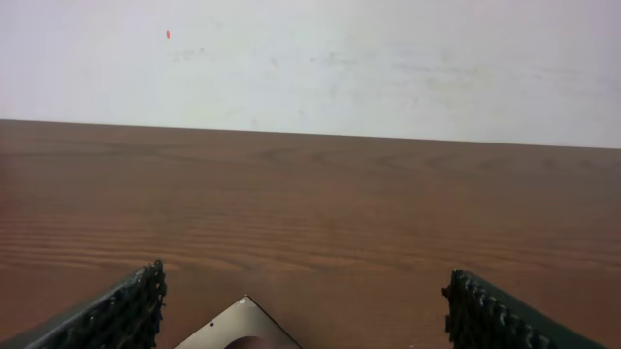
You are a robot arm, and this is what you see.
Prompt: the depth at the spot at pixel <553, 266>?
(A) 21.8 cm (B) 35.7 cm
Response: B

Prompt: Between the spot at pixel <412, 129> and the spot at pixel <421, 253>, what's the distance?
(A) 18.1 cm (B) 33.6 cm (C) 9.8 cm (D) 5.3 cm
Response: B

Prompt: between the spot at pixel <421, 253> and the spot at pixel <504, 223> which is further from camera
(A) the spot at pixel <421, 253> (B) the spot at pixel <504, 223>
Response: B

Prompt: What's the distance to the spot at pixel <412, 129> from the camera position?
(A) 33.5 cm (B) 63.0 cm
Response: B

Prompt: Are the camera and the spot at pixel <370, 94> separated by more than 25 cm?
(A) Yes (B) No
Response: A

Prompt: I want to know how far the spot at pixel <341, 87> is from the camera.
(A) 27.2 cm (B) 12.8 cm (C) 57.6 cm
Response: C

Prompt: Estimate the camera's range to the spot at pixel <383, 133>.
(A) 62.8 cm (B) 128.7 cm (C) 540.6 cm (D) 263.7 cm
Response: A

